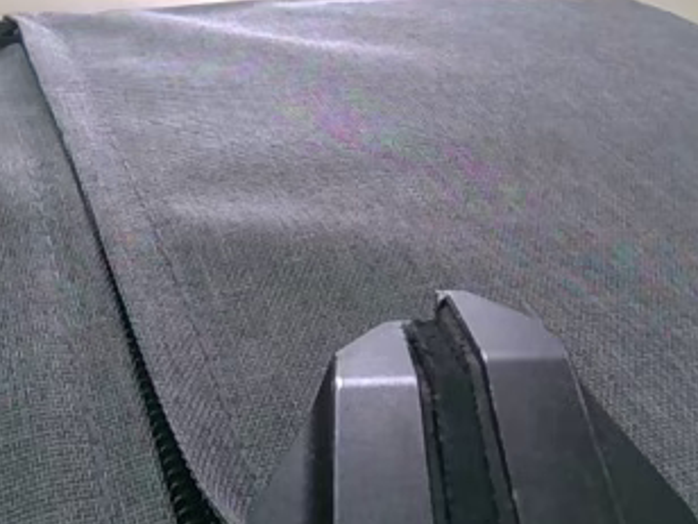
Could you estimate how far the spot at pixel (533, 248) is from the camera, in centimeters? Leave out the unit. 15
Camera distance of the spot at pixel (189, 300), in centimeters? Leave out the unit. 13
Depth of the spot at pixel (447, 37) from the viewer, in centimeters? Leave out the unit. 23
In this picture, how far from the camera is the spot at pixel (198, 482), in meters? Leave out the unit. 0.10
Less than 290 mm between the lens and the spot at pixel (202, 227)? Yes
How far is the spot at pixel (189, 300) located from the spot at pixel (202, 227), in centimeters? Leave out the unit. 2
